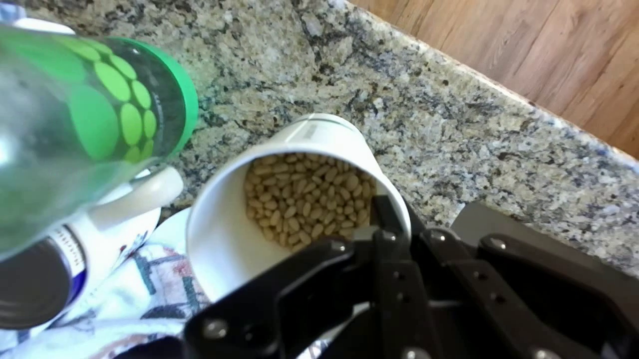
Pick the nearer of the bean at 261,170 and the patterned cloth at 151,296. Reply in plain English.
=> The bean, I think.
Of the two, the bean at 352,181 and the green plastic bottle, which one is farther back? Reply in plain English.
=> My answer is the bean.
